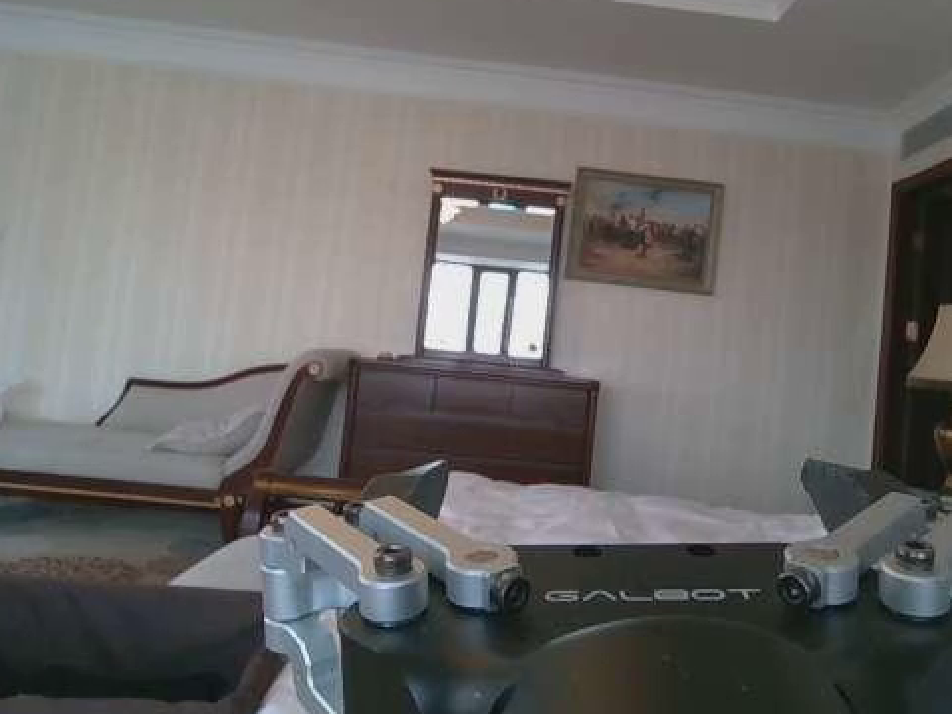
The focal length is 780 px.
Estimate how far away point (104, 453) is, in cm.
324.7
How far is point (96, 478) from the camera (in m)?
3.251
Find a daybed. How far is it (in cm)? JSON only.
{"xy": [104, 461], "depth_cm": 324.2}
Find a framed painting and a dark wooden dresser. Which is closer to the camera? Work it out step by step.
Framed painting: at (643, 229), depth ≈ 425.1 cm
Dark wooden dresser: at (518, 425), depth ≈ 365.7 cm
Comparison: 365.7 < 425.1
Answer: dark wooden dresser
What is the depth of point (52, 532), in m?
3.317
